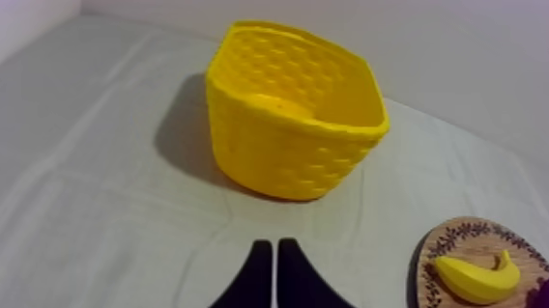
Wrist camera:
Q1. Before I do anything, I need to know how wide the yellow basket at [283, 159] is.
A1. 177 mm

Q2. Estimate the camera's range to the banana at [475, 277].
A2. 348 mm

